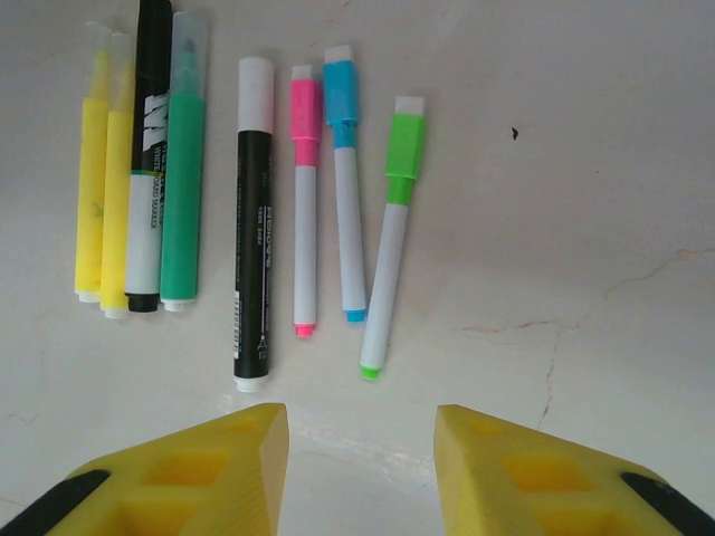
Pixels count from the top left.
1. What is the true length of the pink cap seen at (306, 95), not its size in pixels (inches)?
1.6 inches
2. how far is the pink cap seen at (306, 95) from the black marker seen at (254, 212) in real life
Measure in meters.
0.053 meters
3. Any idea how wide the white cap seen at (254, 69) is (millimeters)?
15 millimeters
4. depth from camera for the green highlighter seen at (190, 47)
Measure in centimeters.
19.7 centimeters
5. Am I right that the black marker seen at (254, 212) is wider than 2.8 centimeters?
no
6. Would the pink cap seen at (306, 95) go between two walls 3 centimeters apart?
yes
